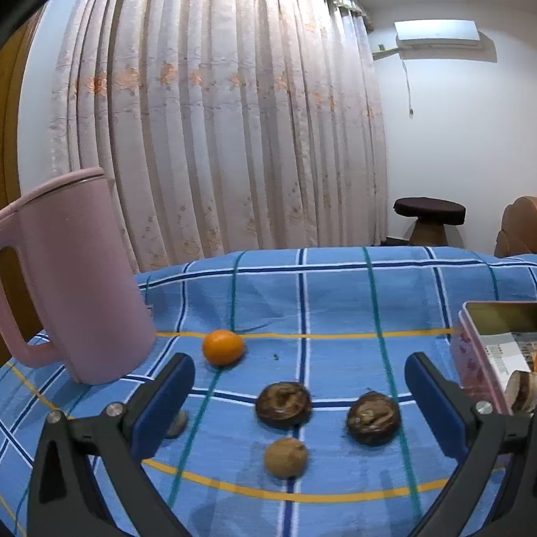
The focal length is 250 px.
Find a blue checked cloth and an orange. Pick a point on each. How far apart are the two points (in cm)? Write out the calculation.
Blue checked cloth: at (339, 298), depth ≈ 26.6 cm
Orange: at (222, 347), depth ≈ 22.2 cm
Gap in the image plane ≈ 12.2 cm
Depth gap = 26.6 − 22.2 = 4.4 cm
Straight-line distance = √(gap in the image plane² + depth gap²) = √(12.2² + 4.4²) = 13.0 cm
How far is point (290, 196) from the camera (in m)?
1.23
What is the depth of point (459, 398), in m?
0.07
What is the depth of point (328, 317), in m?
0.26
